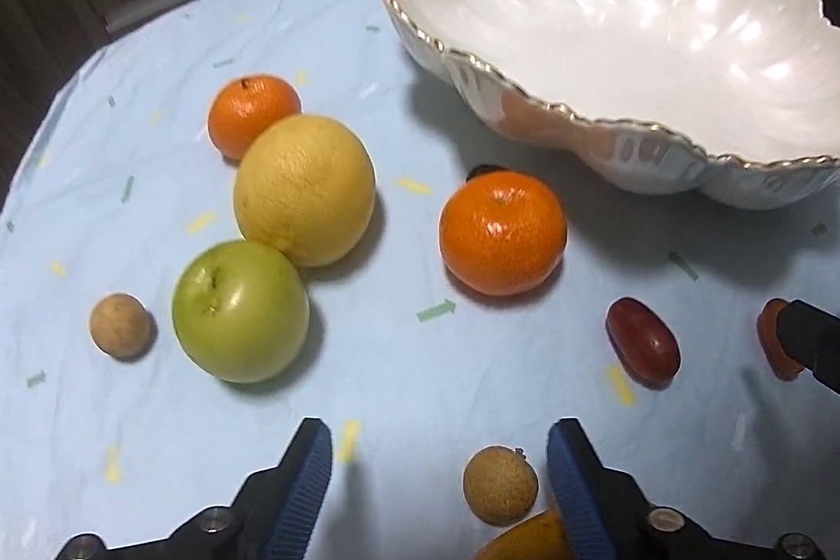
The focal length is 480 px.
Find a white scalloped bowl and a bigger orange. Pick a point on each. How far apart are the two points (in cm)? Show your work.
White scalloped bowl: pixel (741, 182), depth ≈ 13.7 cm
Bigger orange: pixel (501, 233), depth ≈ 15.5 cm
Gap in the image plane ≈ 8.6 cm
Depth gap = 15.5 - 13.7 = 1.8 cm
Straight-line distance = sqrt(gap in the image plane^2 + depth gap^2) = sqrt(8.6^2 + 1.8^2) = 8.8 cm
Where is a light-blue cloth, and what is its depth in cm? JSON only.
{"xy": [149, 463], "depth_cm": 15.1}
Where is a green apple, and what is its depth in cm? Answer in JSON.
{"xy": [240, 311], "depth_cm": 13.7}
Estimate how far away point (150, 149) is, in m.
0.231
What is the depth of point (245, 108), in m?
0.196
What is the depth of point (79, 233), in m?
0.204
